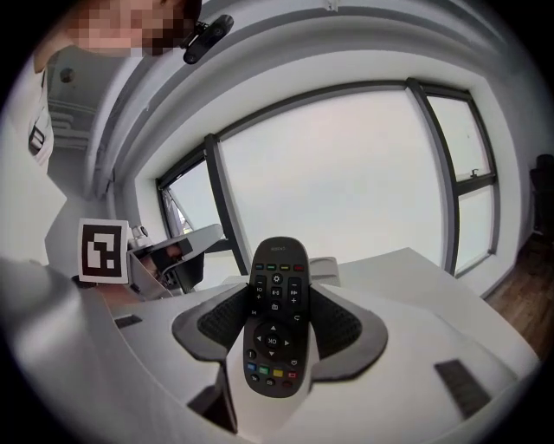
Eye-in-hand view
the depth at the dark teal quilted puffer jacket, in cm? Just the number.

not in this picture

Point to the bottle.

no bottle in this image

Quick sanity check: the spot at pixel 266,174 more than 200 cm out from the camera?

nope

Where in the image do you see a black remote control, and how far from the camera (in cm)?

274,320, 7.5 cm

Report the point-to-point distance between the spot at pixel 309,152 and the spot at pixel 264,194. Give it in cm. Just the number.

42.4

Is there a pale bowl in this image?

nope

